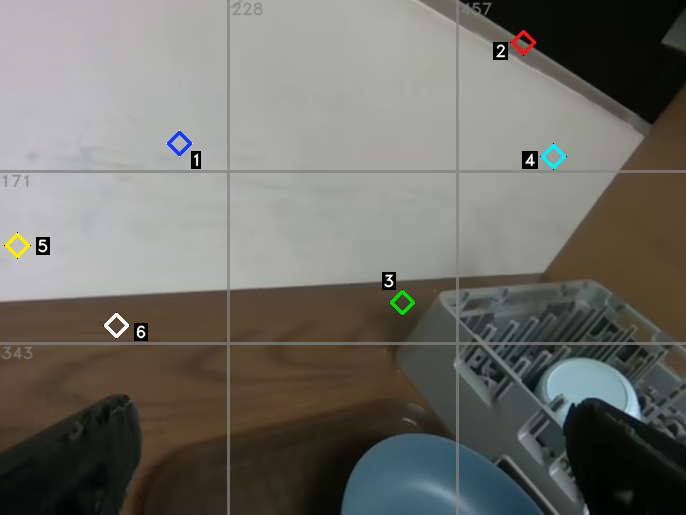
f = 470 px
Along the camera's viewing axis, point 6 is 444 millimetres out.
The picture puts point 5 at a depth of 401 millimetres.
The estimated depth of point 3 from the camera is 702 millimetres.
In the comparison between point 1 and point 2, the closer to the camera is point 1.
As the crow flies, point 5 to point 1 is 161 millimetres.
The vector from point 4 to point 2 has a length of 230 millimetres.
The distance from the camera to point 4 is 793 millimetres.
